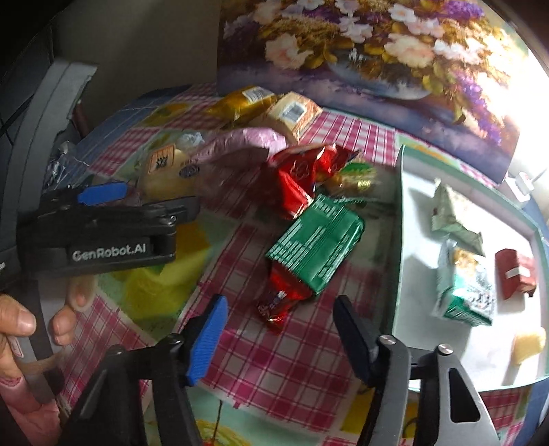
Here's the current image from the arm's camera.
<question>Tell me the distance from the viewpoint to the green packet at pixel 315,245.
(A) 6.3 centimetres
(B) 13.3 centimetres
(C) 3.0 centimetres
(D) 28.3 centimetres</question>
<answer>B</answer>
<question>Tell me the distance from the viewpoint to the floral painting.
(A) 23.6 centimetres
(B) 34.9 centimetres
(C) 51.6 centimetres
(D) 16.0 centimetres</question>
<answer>A</answer>
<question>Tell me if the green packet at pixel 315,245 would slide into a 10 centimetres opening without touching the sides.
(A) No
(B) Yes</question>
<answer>B</answer>
